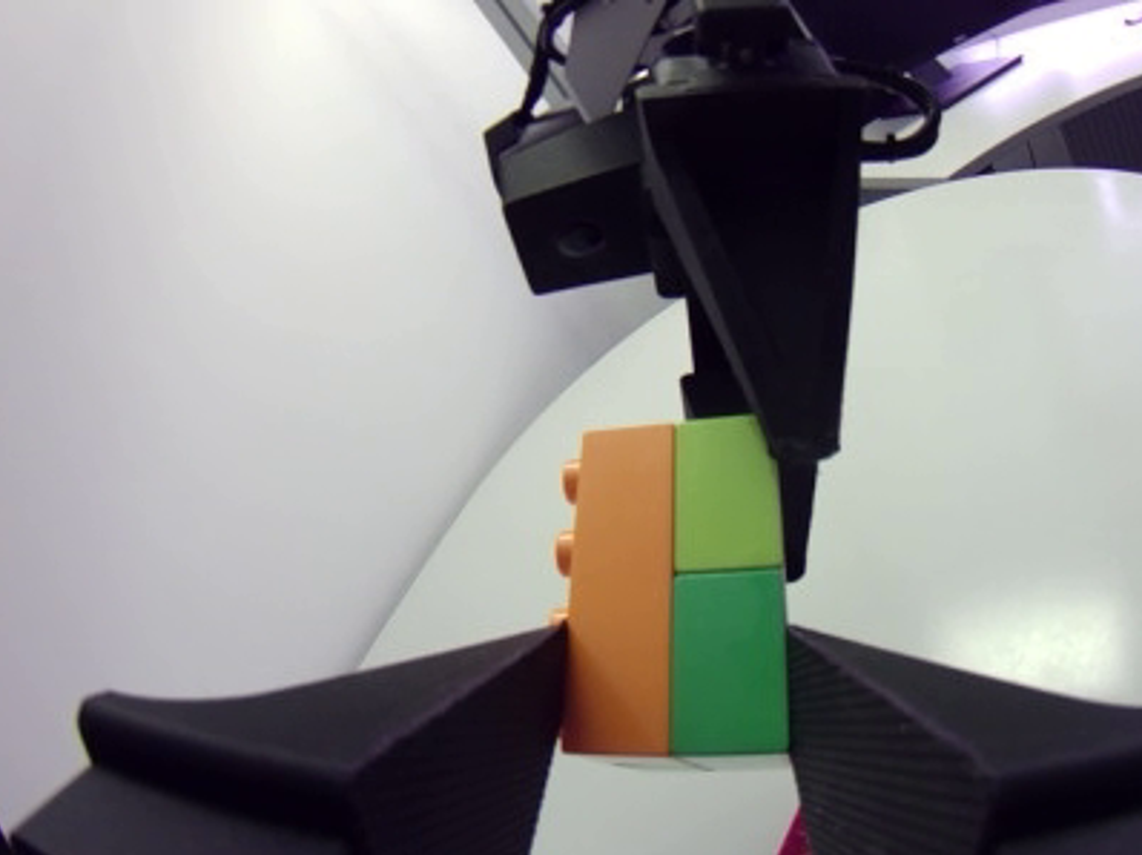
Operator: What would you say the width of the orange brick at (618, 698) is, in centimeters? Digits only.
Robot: 1.7
